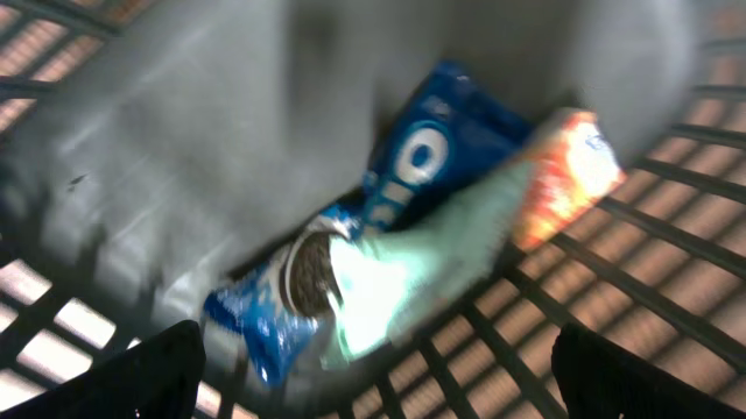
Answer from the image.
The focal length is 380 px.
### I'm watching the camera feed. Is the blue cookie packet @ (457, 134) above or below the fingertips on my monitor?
above

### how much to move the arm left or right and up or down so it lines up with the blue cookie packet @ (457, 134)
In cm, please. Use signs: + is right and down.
+4.3, -2.0

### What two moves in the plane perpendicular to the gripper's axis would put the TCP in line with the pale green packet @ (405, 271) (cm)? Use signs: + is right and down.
+1.5, +3.6

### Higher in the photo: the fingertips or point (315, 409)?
the fingertips

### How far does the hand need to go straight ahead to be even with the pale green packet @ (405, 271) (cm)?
8.2

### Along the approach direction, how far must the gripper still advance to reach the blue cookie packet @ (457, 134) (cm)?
12.6

